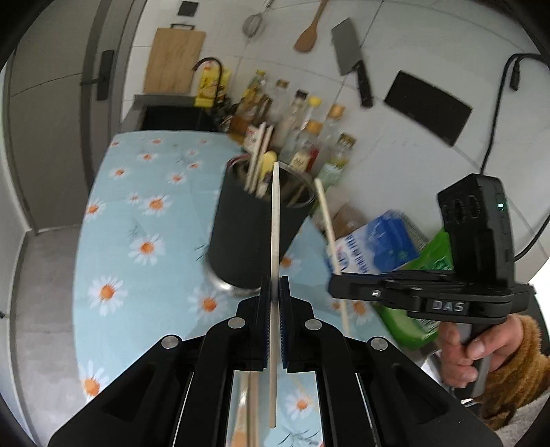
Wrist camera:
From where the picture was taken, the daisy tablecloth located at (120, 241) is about 27.2 cm away.
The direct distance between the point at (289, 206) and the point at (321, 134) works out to 30.3 cm.
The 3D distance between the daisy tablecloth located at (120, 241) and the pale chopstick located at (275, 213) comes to 28.3 cm.
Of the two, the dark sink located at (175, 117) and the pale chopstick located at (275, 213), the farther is the dark sink.
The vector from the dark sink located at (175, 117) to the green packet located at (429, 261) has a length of 115.4 cm.
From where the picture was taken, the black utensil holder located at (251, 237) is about 22.3 cm away.
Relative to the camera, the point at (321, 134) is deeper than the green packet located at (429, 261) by 14.4 cm.
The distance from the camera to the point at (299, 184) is 26.3 cm.
